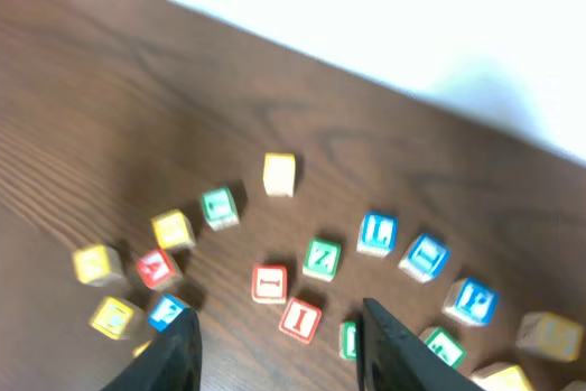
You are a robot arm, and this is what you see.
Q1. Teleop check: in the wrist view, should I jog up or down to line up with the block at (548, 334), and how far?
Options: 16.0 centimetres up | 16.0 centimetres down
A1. 16.0 centimetres down

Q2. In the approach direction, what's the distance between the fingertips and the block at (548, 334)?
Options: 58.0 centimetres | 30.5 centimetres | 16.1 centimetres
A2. 16.1 centimetres

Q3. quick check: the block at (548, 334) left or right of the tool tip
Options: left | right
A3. right

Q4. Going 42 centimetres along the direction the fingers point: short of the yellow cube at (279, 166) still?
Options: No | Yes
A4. No

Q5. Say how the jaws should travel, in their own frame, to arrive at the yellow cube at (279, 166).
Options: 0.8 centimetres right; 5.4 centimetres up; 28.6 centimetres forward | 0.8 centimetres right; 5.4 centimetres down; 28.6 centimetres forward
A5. 0.8 centimetres right; 5.4 centimetres down; 28.6 centimetres forward

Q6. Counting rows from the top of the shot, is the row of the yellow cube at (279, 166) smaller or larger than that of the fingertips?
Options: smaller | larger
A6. smaller

